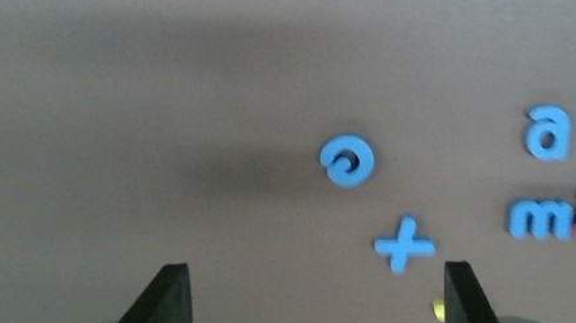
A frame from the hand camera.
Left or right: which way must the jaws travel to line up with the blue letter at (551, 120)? right
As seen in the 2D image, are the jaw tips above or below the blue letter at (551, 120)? below
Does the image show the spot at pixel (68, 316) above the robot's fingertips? no
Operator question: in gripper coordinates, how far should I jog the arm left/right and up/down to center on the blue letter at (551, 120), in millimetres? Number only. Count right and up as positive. 133, 27
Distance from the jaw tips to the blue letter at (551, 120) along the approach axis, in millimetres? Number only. 141
